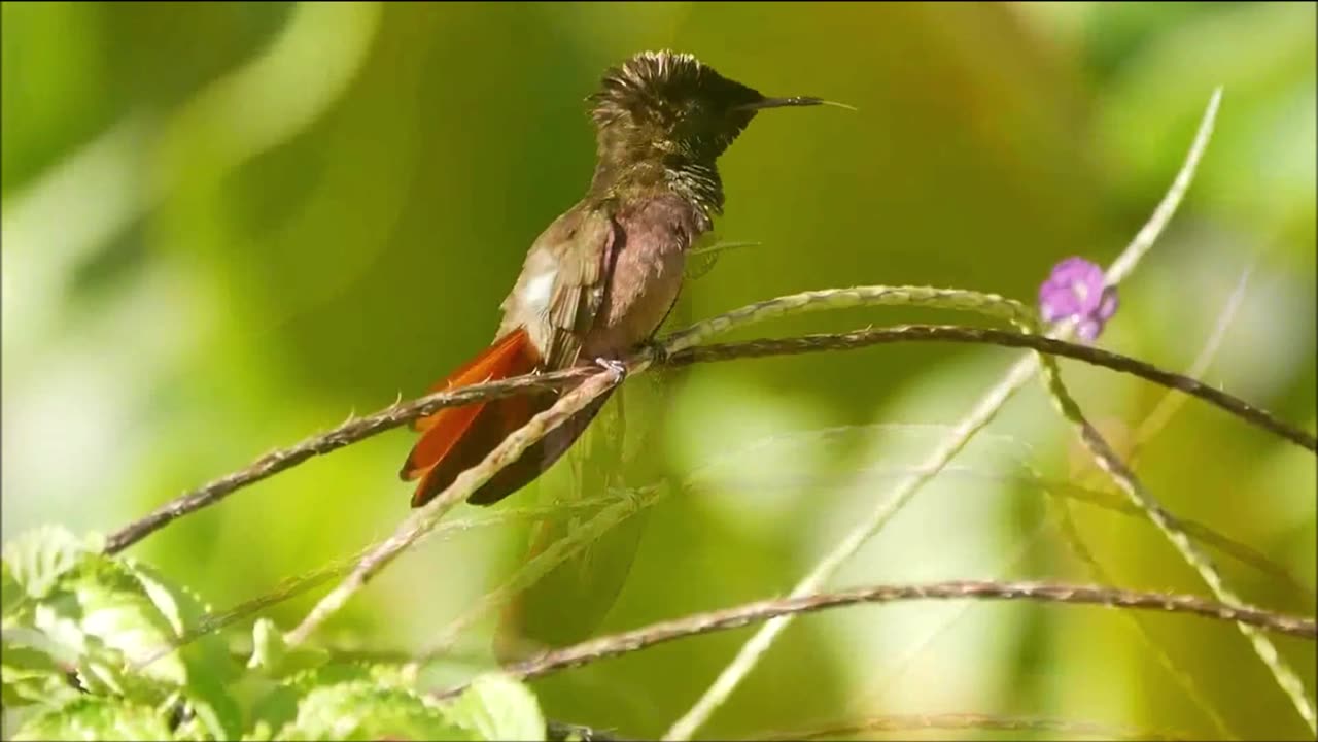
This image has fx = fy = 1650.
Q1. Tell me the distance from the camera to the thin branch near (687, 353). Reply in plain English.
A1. In camera coordinates, the thin branch near (687, 353) has a depth of 0.245 m.

